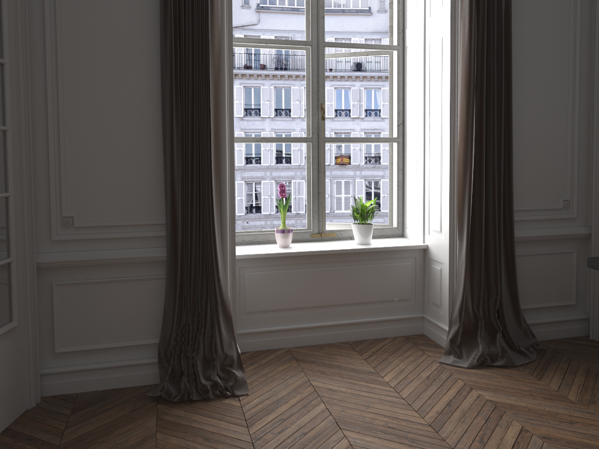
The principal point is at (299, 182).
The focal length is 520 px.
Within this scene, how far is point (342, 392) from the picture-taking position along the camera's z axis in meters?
2.96

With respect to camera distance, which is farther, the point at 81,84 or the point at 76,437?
the point at 81,84

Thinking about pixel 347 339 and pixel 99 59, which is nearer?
pixel 99 59

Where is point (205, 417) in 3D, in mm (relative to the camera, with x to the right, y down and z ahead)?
(-491, 1223, 2688)

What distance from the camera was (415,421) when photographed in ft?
8.65

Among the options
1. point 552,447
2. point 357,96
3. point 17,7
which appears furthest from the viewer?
point 357,96

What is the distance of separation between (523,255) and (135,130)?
2.80m

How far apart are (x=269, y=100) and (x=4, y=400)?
4881 mm

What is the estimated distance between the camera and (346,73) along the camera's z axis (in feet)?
22.8

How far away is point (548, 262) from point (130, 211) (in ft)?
9.65

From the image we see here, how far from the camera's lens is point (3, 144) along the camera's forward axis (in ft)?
8.52

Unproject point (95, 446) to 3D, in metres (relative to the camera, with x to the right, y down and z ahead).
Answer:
(-0.96, 1.24, 2.42)

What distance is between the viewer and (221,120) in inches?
122

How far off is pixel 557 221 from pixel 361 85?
146 inches

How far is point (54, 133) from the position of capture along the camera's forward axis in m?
2.92

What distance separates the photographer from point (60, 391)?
296 cm

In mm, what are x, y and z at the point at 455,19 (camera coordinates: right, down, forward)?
(1055, -1104, 3499)

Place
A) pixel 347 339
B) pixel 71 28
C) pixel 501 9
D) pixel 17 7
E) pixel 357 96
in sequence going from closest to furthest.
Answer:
pixel 17 7
pixel 71 28
pixel 501 9
pixel 347 339
pixel 357 96

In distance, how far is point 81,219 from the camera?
2979 millimetres

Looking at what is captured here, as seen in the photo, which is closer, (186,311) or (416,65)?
(186,311)

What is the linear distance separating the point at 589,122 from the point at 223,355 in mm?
3087

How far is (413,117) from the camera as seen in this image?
402 cm

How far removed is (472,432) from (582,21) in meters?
2.97
